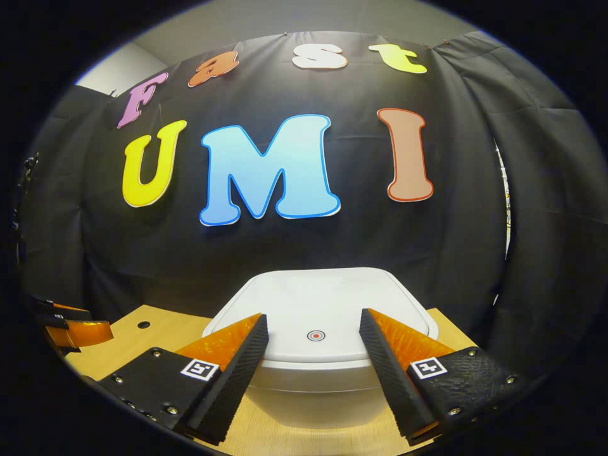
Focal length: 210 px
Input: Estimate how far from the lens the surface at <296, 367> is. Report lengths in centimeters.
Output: Looks like 10.1 centimeters.
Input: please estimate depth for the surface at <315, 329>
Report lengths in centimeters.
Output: It's roughly 13.9 centimeters from the lens.
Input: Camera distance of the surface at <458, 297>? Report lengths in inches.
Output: Looks like 17.5 inches.
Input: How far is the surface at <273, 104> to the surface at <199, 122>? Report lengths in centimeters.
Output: Best guess: 22.2 centimeters.
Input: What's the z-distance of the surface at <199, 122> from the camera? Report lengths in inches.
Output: The camera is 17.6 inches from the surface at <199, 122>.
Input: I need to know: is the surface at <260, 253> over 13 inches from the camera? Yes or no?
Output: Yes.
